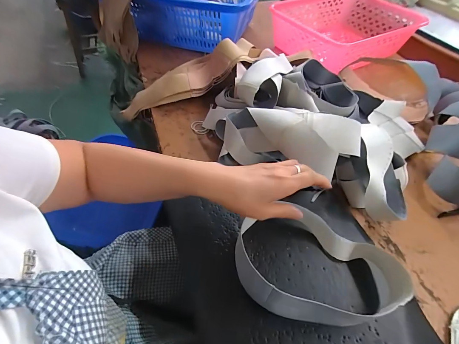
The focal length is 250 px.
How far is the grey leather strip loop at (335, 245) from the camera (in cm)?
35.7
